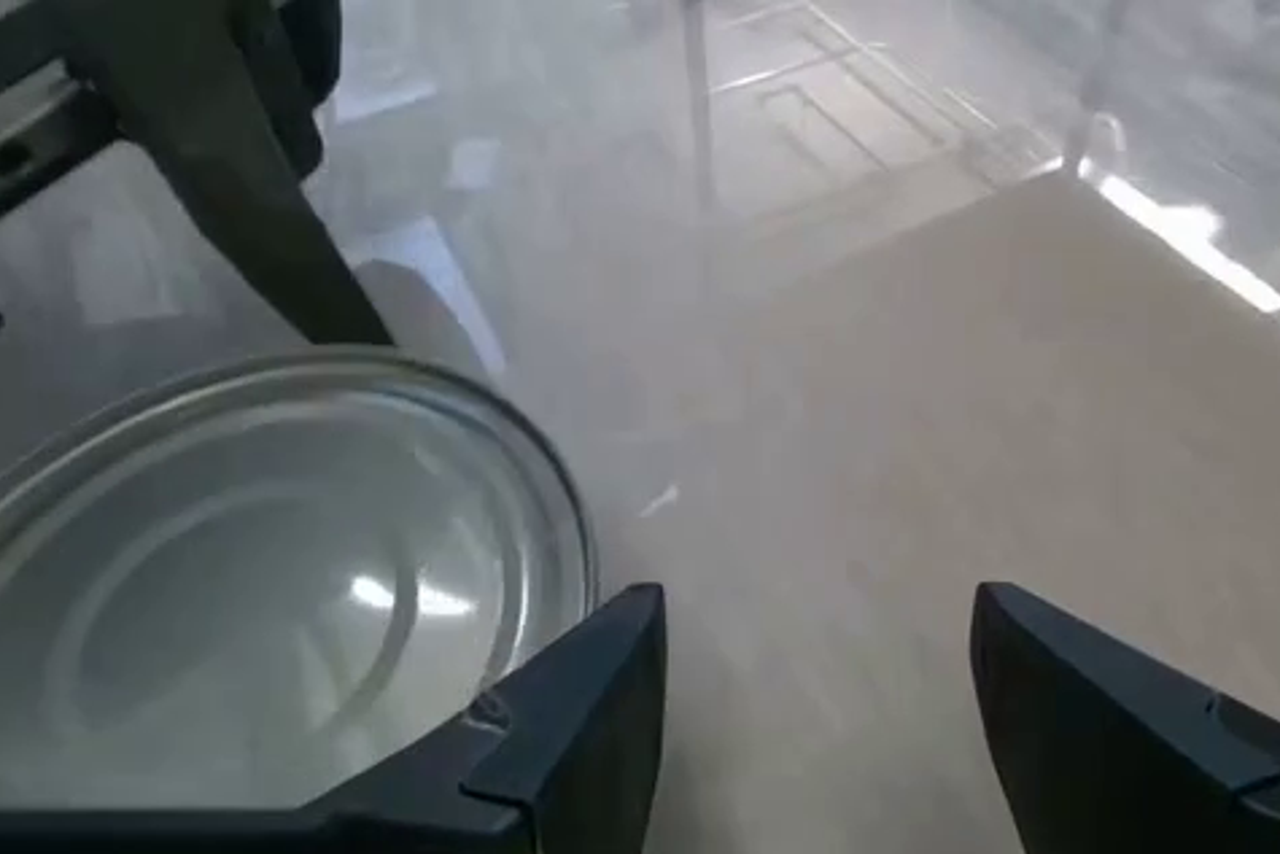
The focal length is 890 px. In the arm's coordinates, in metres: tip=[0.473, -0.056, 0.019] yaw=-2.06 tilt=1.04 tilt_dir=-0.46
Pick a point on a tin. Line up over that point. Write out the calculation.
Tin: at (219, 620)
Where the gripper would land: (838, 734)
Error right in the image ≈ -0.085 m
Error up in the image ≈ 0.006 m
Image right, in the arm's axes = (cos(yaw), sin(yaw)) = (cos(-2.06), sin(-2.06)) = (-0.470, -0.883)
Image up, in the arm's axes = (-sin(yaw), cos(yaw)) = (0.883, -0.470)
Move = error right × image right + error up × image up = -0.085 × (-0.470, -0.883) + 0.006 × (0.883, -0.470) = (0.045, 0.072) m
Target = tip + move = (0.473, -0.056) + (0.045, 0.072) = (0.518, 0.016) m
Distance to move = √(0.045² + 0.072²) = 0.085 m
Lined up before the move (within 0.02 m)? 0.085 ≥ 0.02, so no
